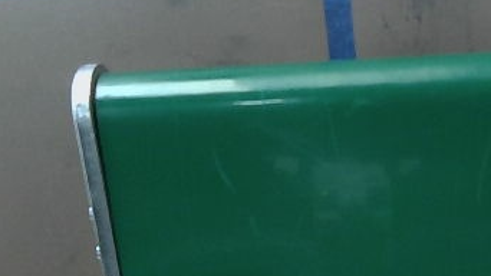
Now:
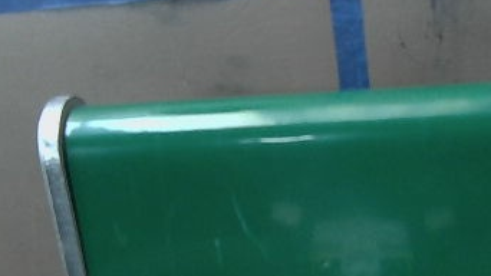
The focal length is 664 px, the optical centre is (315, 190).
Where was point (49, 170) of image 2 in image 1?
[81, 126]
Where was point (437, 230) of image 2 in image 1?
[416, 181]
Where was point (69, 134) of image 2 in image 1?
[99, 95]
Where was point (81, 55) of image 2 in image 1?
[96, 33]
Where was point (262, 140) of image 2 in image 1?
[266, 102]
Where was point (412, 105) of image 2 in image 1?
[395, 73]
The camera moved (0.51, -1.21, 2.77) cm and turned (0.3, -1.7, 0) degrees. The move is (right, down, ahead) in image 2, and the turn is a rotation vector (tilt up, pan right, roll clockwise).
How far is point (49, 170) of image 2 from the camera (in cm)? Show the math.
In image 1: (81, 126)
Lens distortion: small
Without the rotation = (81, 126) rotated by (-0.3, 1.7, 0) degrees = (103, 130)
Disparity in x = 103 - 49 = 54 px
Pixels from centre = 103 - 315 = -212 px
Depth = (focal length * move right - pixels from centre * move ahead) / disparity = (664 * 0.51 - (-212) * 2.77) / 54 = (338.64 - (-587.24)) / 54 = 925.88 / 54 = 17.1 cm
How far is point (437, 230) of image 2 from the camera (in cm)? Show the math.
In image 1: (416, 181)
Lens distortion: small
Without the rotation = (416, 181) rotated by (-0.3, 1.7, 0) degrees = (436, 184)
Disparity in y = 184 - 230 = -46 px
Pixels from centre = 184 - 190 = -6 px
Depth = (focal length * move down - pixels from centre * move ahead) / disparity = (664 * (-1.21) - (-6) * 2.77) / (-46) = (-803.44 - (-16.62)) / (-46) = -786.82 / (-46) = 17.1 cm
